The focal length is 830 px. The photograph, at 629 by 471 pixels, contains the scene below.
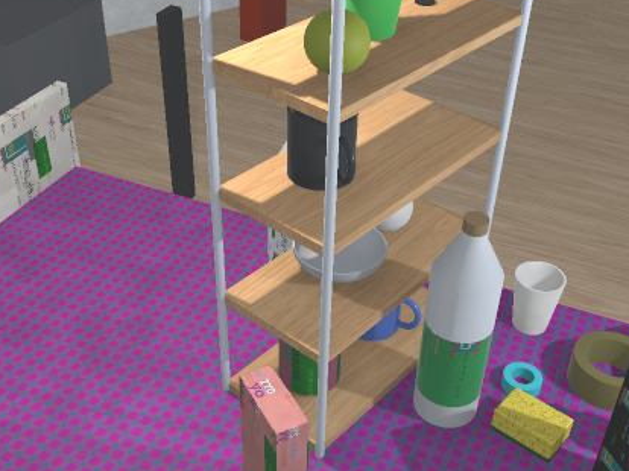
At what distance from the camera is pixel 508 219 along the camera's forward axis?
2856 mm

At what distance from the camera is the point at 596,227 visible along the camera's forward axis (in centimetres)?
283.2

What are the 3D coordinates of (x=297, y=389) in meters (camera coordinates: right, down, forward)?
(-0.023, 0.208, 1.118)

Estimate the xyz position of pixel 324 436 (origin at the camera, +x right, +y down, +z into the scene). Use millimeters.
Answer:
(12, 253, 1041)

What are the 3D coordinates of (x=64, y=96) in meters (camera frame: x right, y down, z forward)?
(-0.457, -0.254, 1.529)

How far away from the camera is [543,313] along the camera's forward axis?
122.4 centimetres

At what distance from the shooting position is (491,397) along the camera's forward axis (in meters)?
1.152

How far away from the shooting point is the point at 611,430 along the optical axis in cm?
96.4

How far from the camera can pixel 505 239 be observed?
2.762 m

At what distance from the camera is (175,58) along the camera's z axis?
2565 mm

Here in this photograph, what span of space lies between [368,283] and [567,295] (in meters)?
1.624

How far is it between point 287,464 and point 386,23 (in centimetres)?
49.0

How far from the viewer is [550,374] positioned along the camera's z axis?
1.190 metres

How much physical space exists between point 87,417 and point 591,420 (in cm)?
67.9

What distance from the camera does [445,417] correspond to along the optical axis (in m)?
1.094

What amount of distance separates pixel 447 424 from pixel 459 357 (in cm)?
12.4

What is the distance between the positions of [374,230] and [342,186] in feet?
0.537
